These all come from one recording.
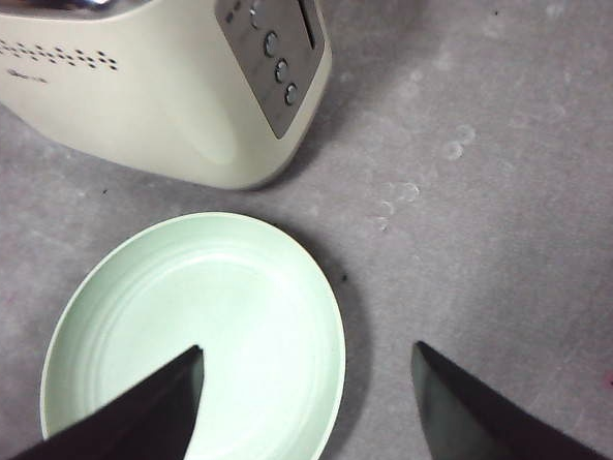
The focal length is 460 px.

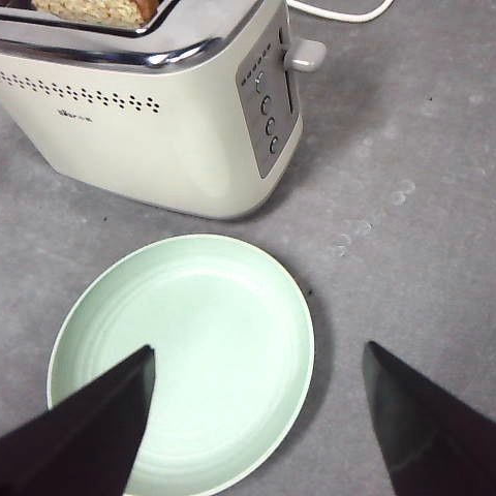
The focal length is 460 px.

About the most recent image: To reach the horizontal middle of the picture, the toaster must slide right.
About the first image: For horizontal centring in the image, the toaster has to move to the right.
